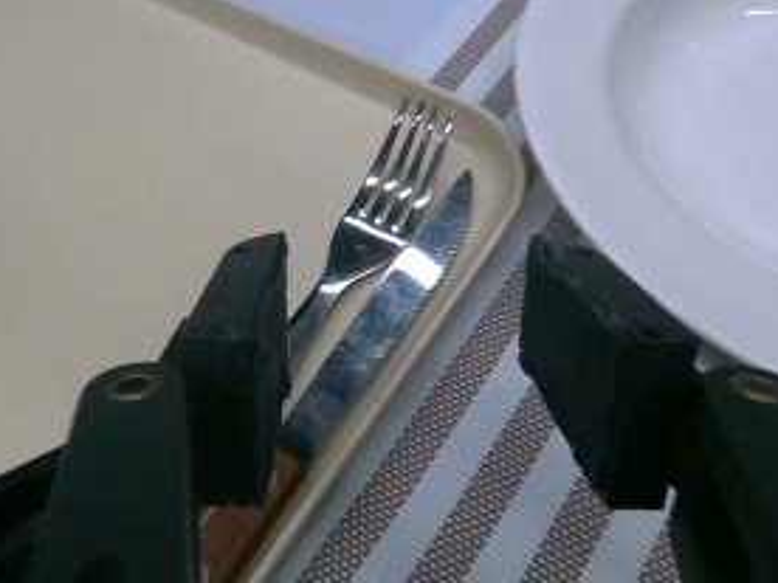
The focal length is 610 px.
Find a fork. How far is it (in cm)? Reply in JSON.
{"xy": [379, 223], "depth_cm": 20.3}
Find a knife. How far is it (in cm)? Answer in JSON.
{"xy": [238, 528], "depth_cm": 15.3}
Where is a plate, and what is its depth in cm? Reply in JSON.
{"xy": [734, 43], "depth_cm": 21.9}
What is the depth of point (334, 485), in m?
0.167
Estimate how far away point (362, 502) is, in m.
0.165
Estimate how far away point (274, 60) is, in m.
0.248
